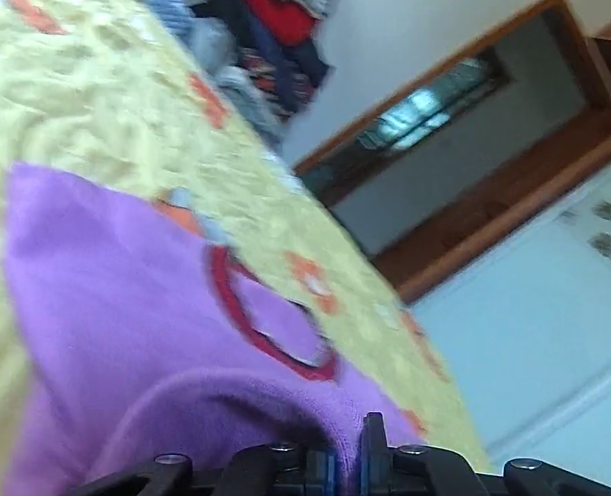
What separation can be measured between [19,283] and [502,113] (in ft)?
11.523

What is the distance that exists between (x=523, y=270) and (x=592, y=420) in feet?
2.158

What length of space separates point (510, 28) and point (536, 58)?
1.518 ft

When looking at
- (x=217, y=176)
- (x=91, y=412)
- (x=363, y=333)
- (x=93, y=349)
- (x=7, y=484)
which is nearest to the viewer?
(x=7, y=484)

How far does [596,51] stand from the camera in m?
2.486

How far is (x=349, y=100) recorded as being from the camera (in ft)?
8.521

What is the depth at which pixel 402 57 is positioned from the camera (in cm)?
251.8

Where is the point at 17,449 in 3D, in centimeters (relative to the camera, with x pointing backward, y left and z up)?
(-15.7, 10.7, -6.9)

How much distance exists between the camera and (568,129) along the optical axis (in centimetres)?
284.2

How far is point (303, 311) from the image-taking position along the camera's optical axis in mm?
481

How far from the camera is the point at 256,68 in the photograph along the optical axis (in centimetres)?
207.7

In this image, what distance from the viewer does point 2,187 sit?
0.779 feet

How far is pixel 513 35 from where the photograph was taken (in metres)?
2.738

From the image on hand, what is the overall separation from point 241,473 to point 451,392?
871 millimetres

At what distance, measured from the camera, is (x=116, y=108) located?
1.386ft

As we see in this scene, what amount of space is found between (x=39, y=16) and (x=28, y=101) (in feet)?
0.470

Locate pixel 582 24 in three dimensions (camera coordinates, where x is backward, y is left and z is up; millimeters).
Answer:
(-2451, -1521, 1325)

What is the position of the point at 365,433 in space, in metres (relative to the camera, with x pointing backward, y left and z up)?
(-0.115, -0.014, -0.043)

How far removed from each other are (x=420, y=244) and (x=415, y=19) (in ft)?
4.060

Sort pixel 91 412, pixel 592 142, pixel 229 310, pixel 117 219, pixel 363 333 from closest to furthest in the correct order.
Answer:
1. pixel 91 412
2. pixel 117 219
3. pixel 229 310
4. pixel 363 333
5. pixel 592 142

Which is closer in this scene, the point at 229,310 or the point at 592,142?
the point at 229,310

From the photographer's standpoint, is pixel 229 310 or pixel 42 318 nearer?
pixel 42 318

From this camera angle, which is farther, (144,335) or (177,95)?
(177,95)
